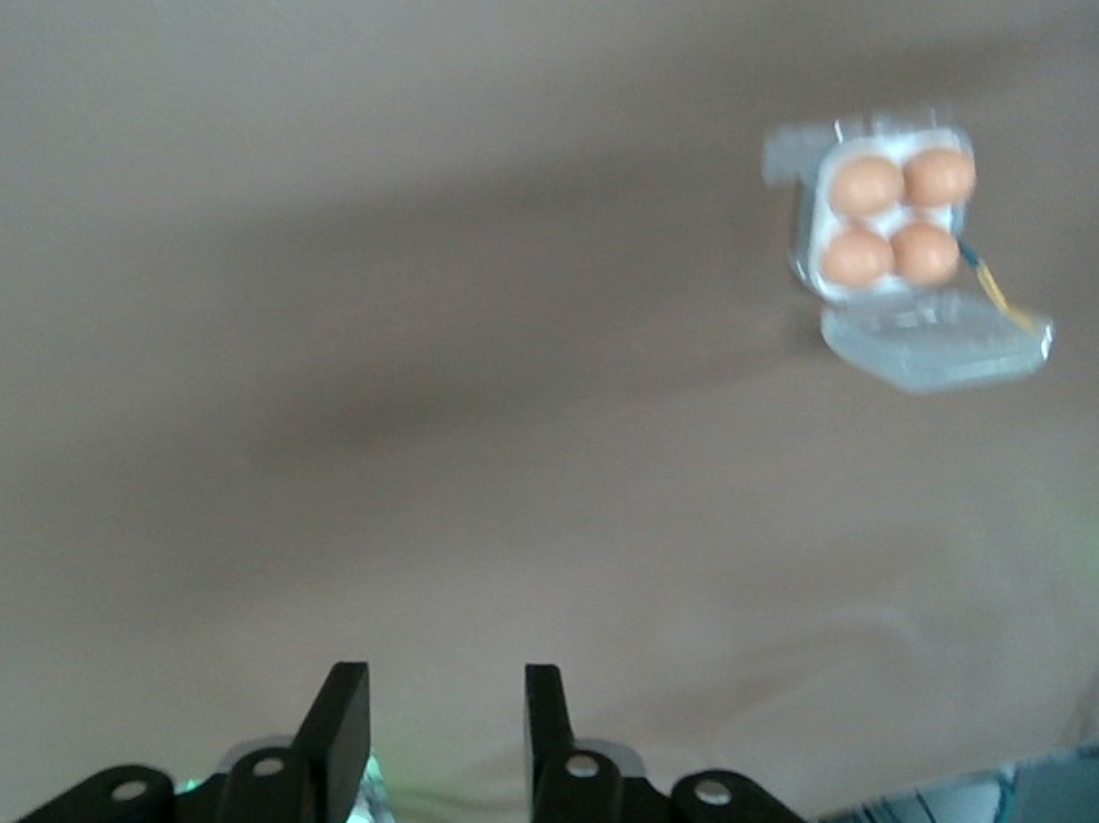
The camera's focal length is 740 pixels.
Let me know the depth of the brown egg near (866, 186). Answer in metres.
Estimated at 0.45 metres.

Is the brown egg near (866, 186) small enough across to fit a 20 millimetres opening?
No

